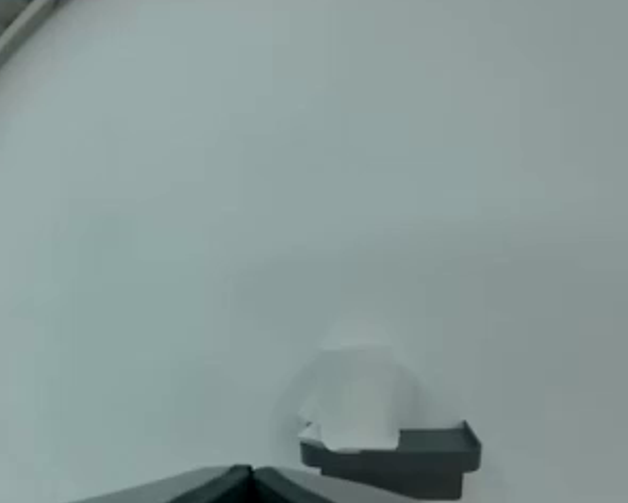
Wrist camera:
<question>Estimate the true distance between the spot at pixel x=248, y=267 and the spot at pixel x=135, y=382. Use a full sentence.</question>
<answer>The estimated distance from the spot at pixel x=135, y=382 to the spot at pixel x=248, y=267 is 10.9 in.</answer>
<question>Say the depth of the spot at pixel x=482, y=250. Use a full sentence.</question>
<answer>Along the camera's viewing axis, the spot at pixel x=482, y=250 is 14.7 in out.</answer>
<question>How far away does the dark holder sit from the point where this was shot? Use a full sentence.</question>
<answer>From the lens, the dark holder is about 10.1 in away.</answer>
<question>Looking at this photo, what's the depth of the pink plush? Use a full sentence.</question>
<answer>I can't spot any pink plush.</answer>
